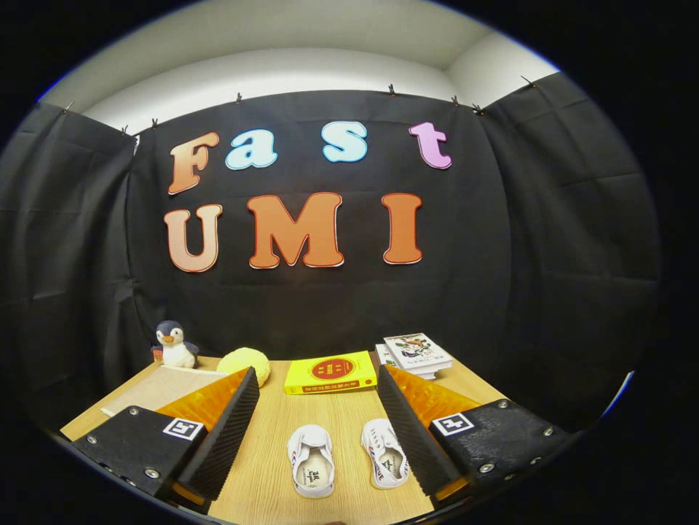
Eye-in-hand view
<question>What distance separates the plush penguin near (x=175, y=343) from the yellow book near (x=331, y=372)? Measure in cm. No need to be exact.</question>
<answer>about 50 cm</answer>
<question>What distance separates the spot at pixel (x=491, y=240) from the spot at pixel (x=188, y=181)? Measure in cm. No need to be exact.</question>
<answer>about 136 cm</answer>
<question>What distance separates the spot at pixel (x=499, y=251) from the spot at pixel (x=162, y=229)? Measure in cm. No need to be exact.</question>
<answer>about 151 cm</answer>
<question>What distance separates the spot at pixel (x=145, y=246) from the spot at pixel (x=410, y=343)? Measure in cm. No need to be exact.</question>
<answer>about 119 cm</answer>
<question>Work out whether the plush penguin near (x=175, y=343) or the spot at pixel (x=415, y=188) is the more distant one.</question>
<answer>the spot at pixel (x=415, y=188)</answer>
<question>Tell me the distance from the camera to the yellow book near (x=331, y=372). Measure in cm. No need to be exact.</question>
<answer>about 60 cm</answer>
<question>what depth is the spot at pixel (x=499, y=251) at
Measure in cm. No need to be exact.</question>
<answer>about 93 cm</answer>
